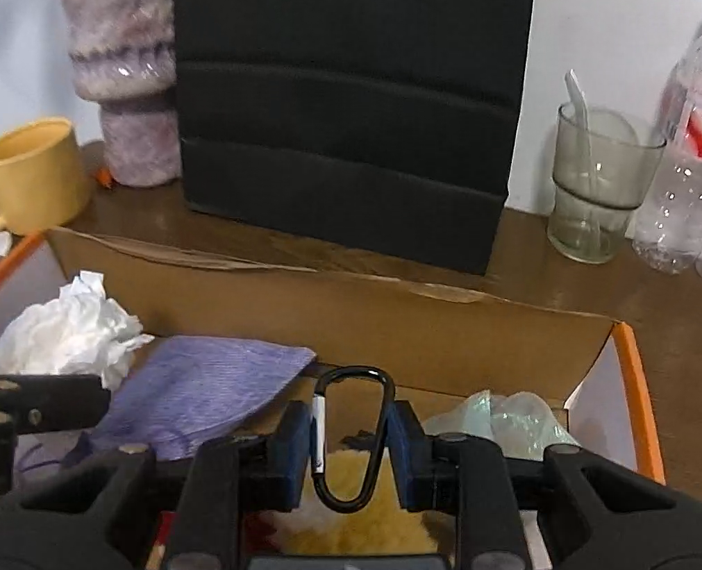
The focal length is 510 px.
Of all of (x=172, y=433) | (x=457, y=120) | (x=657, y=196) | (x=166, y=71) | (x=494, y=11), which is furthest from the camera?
(x=166, y=71)

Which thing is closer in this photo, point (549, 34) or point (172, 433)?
point (172, 433)

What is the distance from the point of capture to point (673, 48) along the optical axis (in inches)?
12.43

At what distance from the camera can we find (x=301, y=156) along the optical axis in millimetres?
368

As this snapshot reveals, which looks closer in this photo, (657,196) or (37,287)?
(37,287)

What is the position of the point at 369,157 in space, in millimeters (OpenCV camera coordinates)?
(13, -88, 350)

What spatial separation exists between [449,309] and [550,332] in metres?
0.051

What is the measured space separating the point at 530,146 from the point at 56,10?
0.577m

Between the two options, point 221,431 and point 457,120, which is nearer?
point 221,431

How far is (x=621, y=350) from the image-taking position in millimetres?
212

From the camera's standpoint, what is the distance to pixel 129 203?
0.443 m

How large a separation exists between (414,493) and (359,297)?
0.527 feet

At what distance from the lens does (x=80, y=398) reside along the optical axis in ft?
0.468

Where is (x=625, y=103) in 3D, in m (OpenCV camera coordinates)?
(0.225, -0.149, 0.363)

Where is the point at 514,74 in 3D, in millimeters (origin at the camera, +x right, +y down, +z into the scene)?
(96, -124, 276)

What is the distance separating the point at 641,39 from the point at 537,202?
17.5 cm

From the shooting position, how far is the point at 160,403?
0.212 m

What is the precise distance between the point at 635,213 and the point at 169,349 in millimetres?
351

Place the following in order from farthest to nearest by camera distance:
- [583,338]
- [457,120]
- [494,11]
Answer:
[457,120] → [494,11] → [583,338]

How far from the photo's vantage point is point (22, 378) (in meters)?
0.126

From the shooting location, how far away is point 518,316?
23.4cm

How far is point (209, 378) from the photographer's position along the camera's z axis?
239 millimetres

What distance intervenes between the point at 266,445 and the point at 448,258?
288mm
